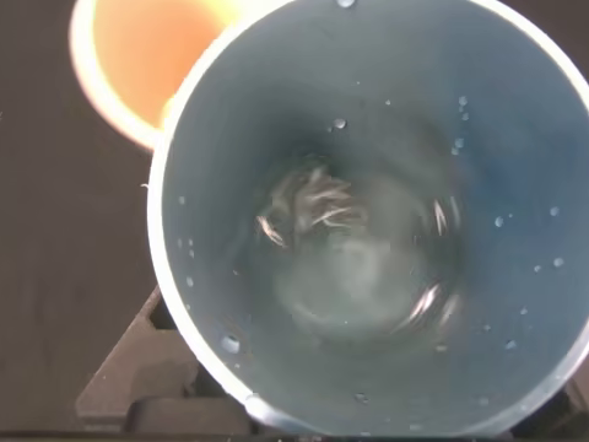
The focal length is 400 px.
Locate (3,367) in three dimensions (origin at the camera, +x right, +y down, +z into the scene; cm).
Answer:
(-15.1, 7.6, 21.8)

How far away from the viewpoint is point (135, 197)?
0.775 ft

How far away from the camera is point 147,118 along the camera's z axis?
15.3 centimetres

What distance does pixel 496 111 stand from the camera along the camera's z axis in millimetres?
89

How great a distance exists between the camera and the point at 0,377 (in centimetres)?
21.7

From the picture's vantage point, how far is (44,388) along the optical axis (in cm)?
22.2

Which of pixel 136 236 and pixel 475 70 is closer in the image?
pixel 475 70

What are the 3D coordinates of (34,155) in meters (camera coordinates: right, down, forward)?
(-0.139, -0.035, 0.226)

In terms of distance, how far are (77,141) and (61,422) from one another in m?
0.15

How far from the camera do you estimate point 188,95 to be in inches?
2.85

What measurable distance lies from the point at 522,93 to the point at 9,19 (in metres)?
0.26

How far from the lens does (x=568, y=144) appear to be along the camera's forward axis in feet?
0.24

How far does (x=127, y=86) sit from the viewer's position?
0.16 meters

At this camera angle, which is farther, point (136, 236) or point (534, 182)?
point (136, 236)

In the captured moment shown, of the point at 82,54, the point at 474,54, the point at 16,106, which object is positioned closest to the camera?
the point at 474,54

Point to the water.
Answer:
(356, 265)

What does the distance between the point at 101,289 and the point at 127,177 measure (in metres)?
0.06

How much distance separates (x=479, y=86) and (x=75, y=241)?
8.61 inches
